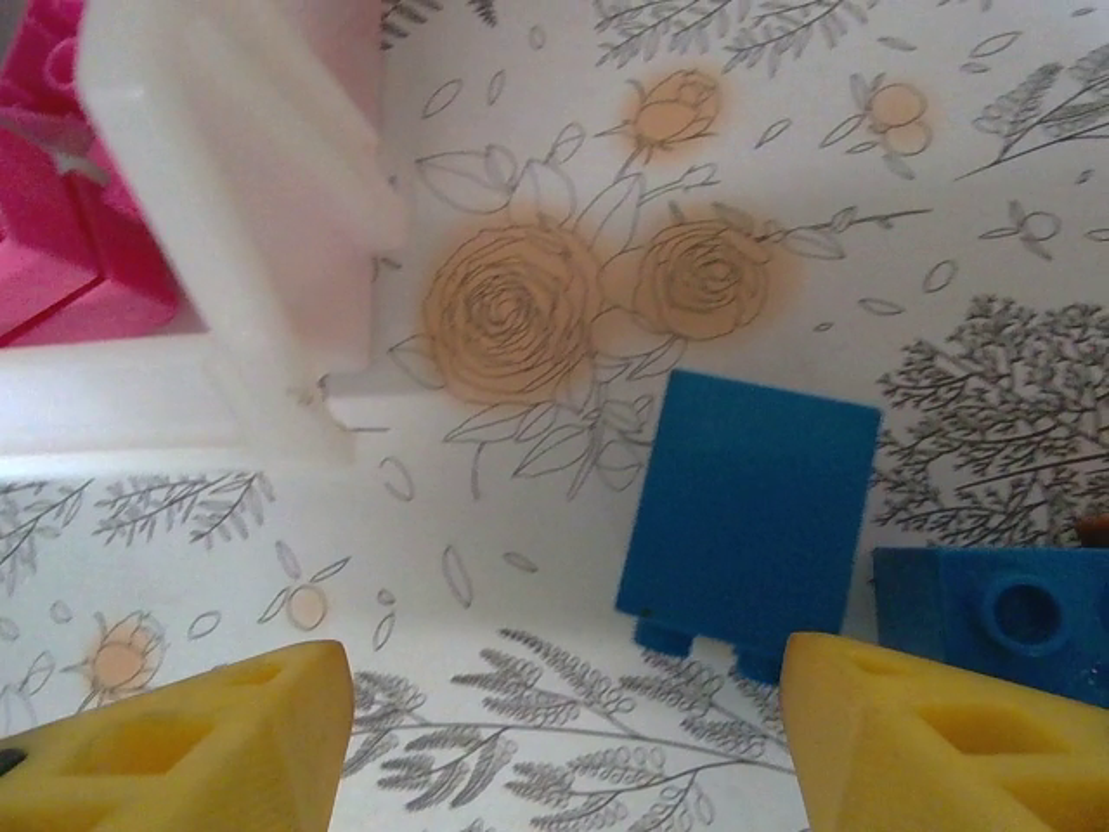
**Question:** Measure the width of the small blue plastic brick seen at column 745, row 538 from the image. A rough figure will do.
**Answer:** ~32 mm

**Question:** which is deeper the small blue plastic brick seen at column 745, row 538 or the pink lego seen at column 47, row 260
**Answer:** The pink lego

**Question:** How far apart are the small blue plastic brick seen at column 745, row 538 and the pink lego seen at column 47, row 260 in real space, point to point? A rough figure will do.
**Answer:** ~133 mm

